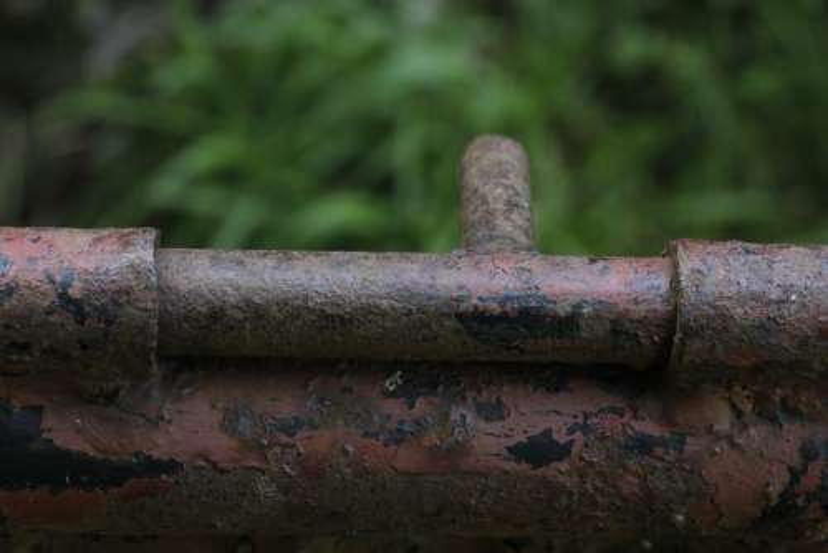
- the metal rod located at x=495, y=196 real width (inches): 0.5
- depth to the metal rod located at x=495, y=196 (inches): 15.7
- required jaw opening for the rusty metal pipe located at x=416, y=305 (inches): 0.7
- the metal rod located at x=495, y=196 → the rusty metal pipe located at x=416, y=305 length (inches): 2.2
